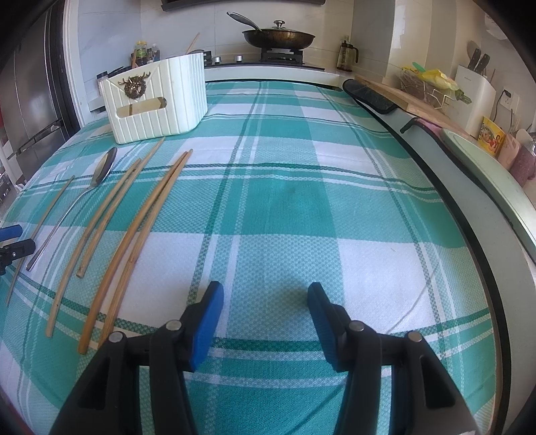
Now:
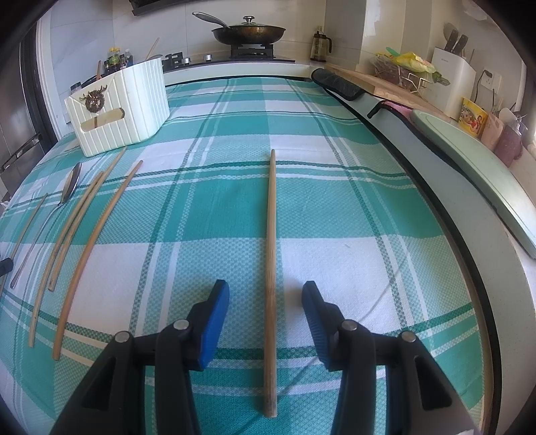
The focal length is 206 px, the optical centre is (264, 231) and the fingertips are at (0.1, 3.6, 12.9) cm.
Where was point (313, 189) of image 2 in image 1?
[359, 196]
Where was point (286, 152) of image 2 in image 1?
[331, 159]
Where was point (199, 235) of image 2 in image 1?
[260, 229]
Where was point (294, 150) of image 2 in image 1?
[338, 157]
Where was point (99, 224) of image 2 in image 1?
[141, 211]
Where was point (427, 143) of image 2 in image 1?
[455, 161]
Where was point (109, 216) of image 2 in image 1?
[153, 204]
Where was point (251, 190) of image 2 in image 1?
[306, 192]
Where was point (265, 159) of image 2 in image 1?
[313, 163]
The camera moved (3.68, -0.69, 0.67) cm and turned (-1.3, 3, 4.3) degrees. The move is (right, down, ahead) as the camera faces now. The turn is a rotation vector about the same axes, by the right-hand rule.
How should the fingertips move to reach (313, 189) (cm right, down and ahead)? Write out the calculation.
In image 1: (359, 196)
Lens distortion: too large to triangulate
Depth ≈ 18.3 cm
Right of the camera = (x − centre x) × depth / focal length = (313 − 264) × 18.3 / 206 = 4.4 cm
Down from the camera = (y − centre y) × depth / focal length = (189 − 231) × 18.3 / 206 = -3.7 cm
Offset = (right, down, depth) − fingertips = (4.4, -3.7, 18.3) − (0.1, 3.6, 12.9) = (4.3, -7.3, 5.4) cm
Is that point where the fingertips would close? no
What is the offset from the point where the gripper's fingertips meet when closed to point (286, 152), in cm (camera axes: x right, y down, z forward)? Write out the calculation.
In image 1: (331, 159)
Lens distortion: too large to triangulate
Depth ≈ 22.4 cm
Right of the camera ≈ 2.6 cm
Down from the camera ≈ -9.1 cm
Offset = (right, down, depth) − fingertips = (2.6, -9.1, 22.4) − (0.1, 3.6, 12.9) = (2.5, -12.7, 9.5) cm
Is that point where the fingertips would close? no
